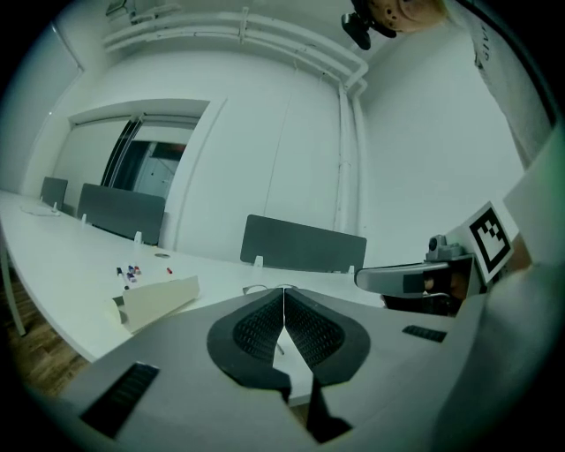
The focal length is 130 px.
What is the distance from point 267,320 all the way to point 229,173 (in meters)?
0.837

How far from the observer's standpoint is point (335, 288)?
0.494 metres

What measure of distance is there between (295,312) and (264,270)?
56.8cm

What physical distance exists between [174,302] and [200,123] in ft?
3.395

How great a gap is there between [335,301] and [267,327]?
4.8 cm

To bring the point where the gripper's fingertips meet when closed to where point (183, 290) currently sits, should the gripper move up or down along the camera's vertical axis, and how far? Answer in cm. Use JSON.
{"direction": "down", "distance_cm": 7.8}

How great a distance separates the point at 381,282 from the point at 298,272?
623 millimetres

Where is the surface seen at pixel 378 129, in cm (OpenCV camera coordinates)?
(108.5, -108.2, 113.3)

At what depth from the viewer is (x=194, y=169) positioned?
2.266 ft

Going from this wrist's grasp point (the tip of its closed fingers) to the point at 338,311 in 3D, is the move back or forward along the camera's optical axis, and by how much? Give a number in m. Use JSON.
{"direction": "back", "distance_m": 0.048}

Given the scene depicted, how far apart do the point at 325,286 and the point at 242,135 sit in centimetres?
101.4

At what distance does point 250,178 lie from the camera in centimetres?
79.4

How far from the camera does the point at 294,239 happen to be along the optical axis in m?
0.713

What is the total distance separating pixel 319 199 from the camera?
0.932 meters

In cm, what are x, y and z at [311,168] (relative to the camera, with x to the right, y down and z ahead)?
(21.0, -41.6, 93.2)

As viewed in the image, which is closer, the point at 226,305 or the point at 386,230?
the point at 226,305

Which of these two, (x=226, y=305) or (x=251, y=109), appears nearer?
(x=226, y=305)

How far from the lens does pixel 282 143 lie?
2.882ft

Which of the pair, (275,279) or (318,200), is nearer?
(275,279)

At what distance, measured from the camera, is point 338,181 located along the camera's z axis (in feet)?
3.268

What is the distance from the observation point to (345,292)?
44.7cm

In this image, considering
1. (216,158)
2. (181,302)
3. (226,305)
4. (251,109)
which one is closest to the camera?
(226,305)

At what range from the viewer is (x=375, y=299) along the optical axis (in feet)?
1.249

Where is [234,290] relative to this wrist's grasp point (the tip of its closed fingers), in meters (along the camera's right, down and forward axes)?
(-0.145, 0.135, 0.234)

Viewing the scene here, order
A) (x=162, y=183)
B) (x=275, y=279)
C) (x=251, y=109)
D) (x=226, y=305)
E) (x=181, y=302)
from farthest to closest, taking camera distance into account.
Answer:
(x=162, y=183) → (x=251, y=109) → (x=275, y=279) → (x=181, y=302) → (x=226, y=305)

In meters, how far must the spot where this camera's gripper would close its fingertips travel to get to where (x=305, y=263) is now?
0.654

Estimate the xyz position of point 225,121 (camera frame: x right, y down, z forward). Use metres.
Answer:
(-0.401, -0.726, 0.761)
